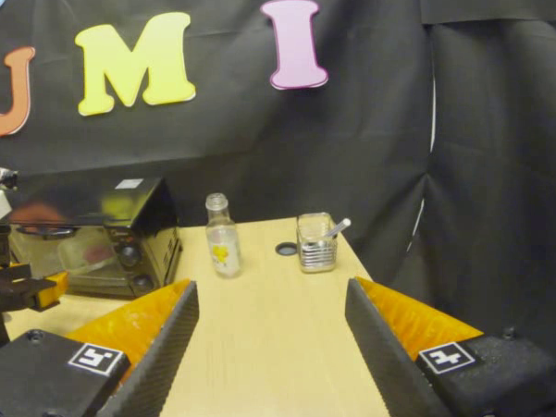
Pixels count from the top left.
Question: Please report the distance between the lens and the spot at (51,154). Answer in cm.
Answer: It's 66.3cm away.

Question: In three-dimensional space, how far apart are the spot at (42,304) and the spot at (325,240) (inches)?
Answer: roughly 20.0in

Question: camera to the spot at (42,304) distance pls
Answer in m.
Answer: It's about 0.277m away.

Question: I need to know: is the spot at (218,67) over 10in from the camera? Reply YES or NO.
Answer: YES

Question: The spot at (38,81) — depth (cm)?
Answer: The camera is 56.1cm from the spot at (38,81).

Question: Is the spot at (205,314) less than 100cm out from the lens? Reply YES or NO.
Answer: YES

